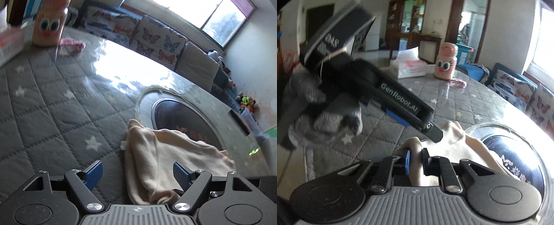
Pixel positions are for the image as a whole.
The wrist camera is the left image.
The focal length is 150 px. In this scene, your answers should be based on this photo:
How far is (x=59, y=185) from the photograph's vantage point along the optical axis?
7.4 cm

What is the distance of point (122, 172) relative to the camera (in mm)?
185

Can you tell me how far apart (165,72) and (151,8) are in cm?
215.8

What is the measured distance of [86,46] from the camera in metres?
0.401

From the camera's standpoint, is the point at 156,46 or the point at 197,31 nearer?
the point at 156,46

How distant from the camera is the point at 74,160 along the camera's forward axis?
0.164 meters

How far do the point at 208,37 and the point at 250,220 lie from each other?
10.150 ft

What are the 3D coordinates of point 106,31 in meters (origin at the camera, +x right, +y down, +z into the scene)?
(-0.331, -0.864, 1.403)

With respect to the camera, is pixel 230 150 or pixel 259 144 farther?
pixel 259 144

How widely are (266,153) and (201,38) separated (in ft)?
7.121

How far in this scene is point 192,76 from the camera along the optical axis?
1839 mm

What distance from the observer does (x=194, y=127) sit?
0.369 meters

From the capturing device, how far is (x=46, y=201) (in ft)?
0.175

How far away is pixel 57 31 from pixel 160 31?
1.543m

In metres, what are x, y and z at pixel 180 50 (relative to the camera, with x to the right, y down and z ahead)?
(0.517, -0.776, 1.715)

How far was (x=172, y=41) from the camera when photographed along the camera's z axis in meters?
1.642

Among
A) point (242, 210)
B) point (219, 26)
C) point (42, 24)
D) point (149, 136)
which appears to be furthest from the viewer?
point (219, 26)
